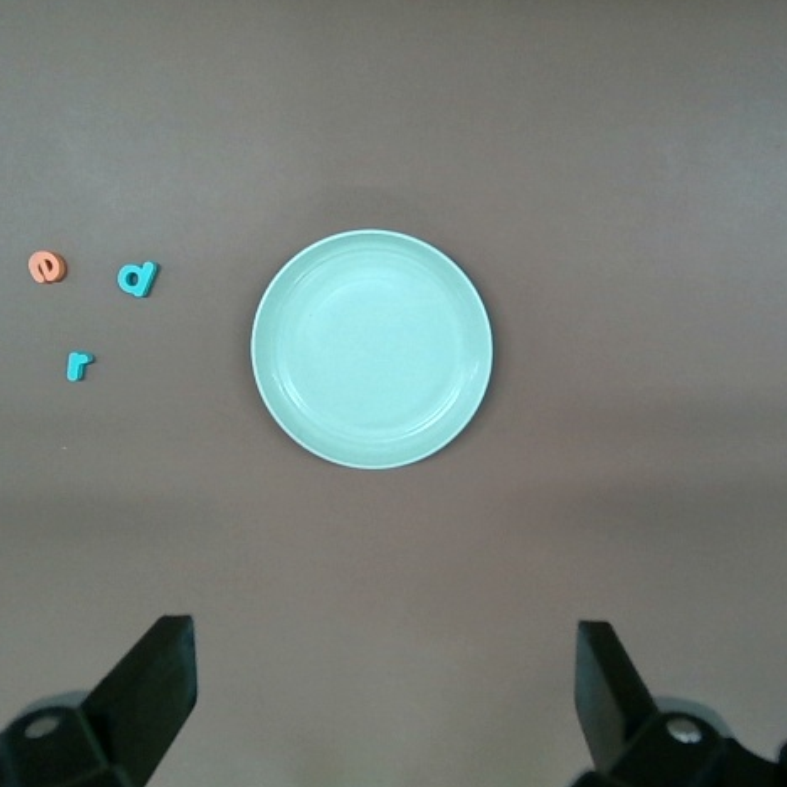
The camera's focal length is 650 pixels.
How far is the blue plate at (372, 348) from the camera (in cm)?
53.6
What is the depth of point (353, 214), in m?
0.54
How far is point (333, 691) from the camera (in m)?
0.62
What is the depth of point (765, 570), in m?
0.60
